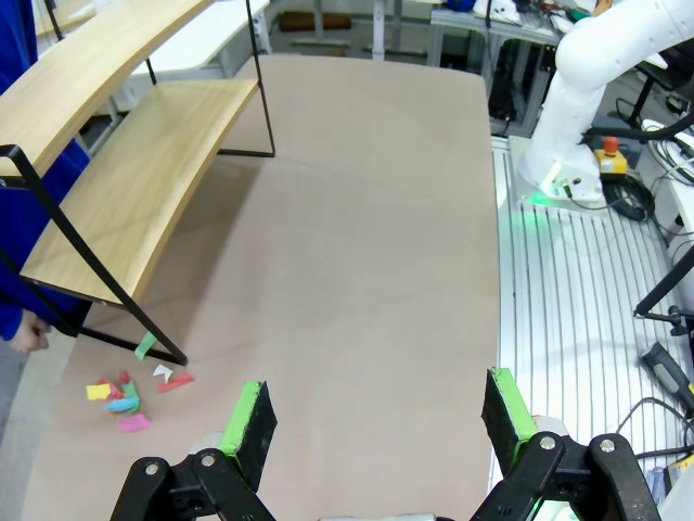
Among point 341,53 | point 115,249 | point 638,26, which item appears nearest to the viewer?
point 115,249

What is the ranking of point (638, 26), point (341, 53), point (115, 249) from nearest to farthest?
1. point (115, 249)
2. point (638, 26)
3. point (341, 53)

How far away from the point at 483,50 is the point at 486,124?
196.7 cm

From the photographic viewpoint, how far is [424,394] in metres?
0.456

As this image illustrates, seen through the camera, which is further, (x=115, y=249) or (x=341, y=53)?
(x=341, y=53)

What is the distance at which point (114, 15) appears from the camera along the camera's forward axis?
359mm

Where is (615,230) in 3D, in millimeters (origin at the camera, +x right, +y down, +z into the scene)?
(626, -86, 788)

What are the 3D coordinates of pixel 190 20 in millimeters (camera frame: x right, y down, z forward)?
(-172, -264, 340)

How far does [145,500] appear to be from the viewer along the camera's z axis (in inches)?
3.04

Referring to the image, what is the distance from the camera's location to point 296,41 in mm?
3356

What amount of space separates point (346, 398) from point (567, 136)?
0.686 metres

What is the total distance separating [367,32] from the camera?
3.488m

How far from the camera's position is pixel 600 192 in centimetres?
81.2

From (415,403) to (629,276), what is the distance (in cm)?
61.2

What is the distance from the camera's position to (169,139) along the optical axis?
484 mm

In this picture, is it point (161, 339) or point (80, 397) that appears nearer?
point (161, 339)

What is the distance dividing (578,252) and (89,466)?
0.952 m

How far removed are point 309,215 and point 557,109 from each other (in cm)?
55.6

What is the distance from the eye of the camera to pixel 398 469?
0.407 meters

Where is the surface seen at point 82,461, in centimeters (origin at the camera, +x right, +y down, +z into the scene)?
(-35.7, 25.9, 39.1)

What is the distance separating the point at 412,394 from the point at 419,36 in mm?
3685

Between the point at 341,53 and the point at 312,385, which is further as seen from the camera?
the point at 341,53

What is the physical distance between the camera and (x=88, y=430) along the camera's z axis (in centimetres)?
41.7
